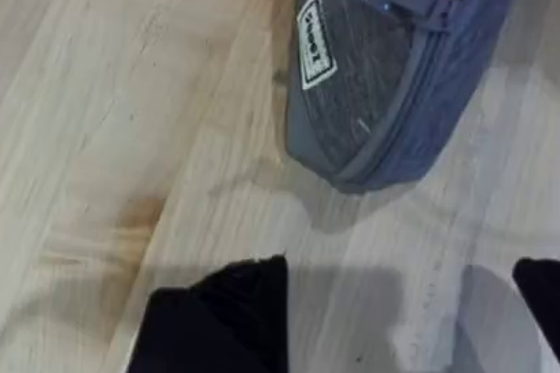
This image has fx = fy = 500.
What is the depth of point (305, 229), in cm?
24.9
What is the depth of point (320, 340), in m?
0.241
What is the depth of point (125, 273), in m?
0.236
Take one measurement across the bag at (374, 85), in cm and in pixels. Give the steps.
Actual size ≈ 8.4 cm
Edge pixels: (290, 85), (476, 85)
Size in pixels = 476 - 290 = 186 px
